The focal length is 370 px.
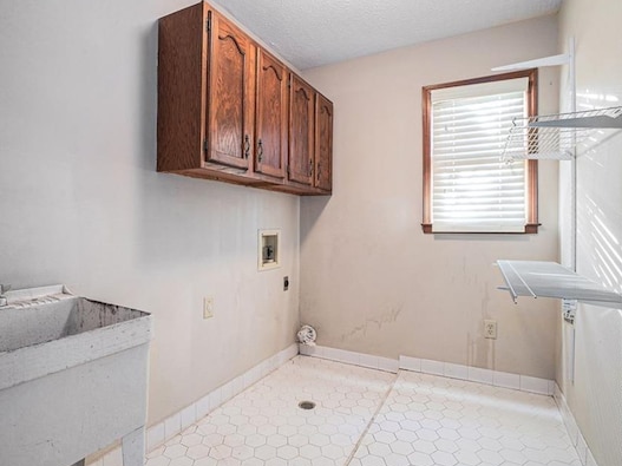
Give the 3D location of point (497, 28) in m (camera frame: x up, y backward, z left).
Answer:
(1.35, -2.46, -1.23)

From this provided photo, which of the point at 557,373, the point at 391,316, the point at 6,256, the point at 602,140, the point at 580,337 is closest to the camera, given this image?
the point at 6,256

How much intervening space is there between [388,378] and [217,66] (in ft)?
7.45

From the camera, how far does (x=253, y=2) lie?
217 cm

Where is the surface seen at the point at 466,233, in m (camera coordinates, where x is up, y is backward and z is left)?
(0.00, -2.53, -1.06)

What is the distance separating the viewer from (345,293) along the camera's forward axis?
2.92m

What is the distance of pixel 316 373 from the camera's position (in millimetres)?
2664

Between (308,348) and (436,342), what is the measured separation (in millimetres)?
998

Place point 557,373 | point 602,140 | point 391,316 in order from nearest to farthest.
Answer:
point 602,140 < point 557,373 < point 391,316

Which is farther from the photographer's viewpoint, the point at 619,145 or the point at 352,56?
the point at 352,56

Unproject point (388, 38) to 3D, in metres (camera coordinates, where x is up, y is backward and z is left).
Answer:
(1.36, -2.58, -0.54)

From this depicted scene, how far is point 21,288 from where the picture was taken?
4.14 feet

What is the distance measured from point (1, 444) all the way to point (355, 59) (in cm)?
296

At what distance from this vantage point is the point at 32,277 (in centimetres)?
130

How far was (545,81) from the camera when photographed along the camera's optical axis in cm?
234

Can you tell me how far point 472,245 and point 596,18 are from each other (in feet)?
4.59

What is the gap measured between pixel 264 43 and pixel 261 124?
96cm

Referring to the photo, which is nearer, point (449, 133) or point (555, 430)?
point (555, 430)

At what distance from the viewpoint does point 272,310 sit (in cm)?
270

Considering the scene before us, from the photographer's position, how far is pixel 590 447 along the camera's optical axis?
1581 mm

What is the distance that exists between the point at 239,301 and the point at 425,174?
158 centimetres

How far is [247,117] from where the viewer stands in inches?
75.1

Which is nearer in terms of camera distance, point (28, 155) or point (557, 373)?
point (28, 155)
